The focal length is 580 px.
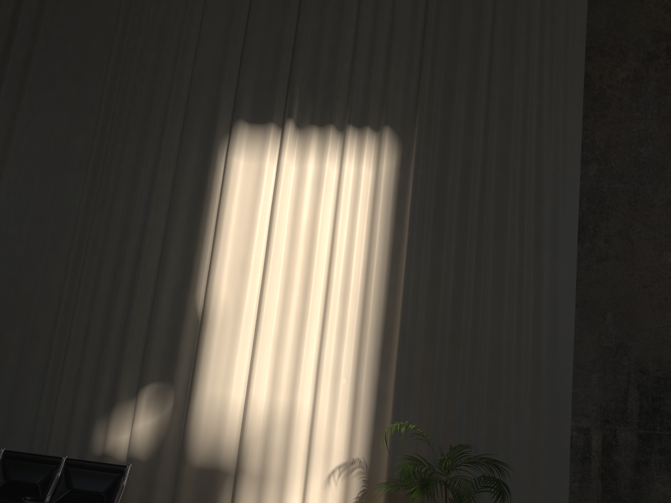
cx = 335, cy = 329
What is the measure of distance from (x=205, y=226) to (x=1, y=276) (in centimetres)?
230

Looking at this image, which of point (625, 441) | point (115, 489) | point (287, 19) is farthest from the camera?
point (287, 19)

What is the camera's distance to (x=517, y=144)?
5749mm

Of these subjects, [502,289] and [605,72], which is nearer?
[502,289]

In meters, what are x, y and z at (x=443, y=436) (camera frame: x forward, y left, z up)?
(5.32, -1.00, -0.99)

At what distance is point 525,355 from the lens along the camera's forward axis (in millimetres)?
5343

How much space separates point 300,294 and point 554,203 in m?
2.62

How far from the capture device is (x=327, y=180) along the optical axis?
5925 mm

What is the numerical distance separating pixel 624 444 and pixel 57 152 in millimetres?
6580

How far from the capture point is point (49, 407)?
5.88m

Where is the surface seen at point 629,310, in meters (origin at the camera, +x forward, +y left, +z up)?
(5.46, -2.78, 0.18)

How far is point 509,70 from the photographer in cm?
589

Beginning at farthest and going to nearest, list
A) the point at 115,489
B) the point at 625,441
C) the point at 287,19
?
the point at 287,19 > the point at 625,441 > the point at 115,489

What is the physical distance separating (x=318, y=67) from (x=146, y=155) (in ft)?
6.82

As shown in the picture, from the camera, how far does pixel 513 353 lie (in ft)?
17.6

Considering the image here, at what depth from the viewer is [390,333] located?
5.57 meters

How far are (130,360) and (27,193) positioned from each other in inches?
91.1

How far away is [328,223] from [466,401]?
2244 mm

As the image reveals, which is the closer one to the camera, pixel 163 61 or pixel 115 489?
pixel 115 489

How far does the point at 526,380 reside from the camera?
5309 millimetres

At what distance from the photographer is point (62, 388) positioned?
584 centimetres

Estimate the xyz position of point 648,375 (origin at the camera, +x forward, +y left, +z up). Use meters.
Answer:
(5.32, -2.89, -0.43)
